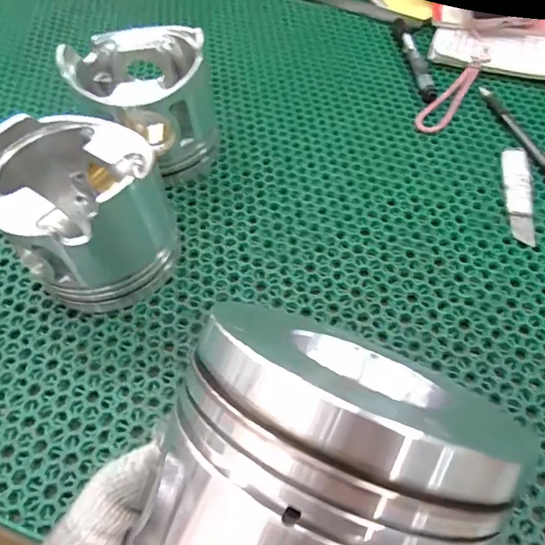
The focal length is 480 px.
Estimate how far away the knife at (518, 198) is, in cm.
41.4
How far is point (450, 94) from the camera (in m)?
0.47
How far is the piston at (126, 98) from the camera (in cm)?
41.9
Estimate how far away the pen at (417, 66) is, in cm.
52.1
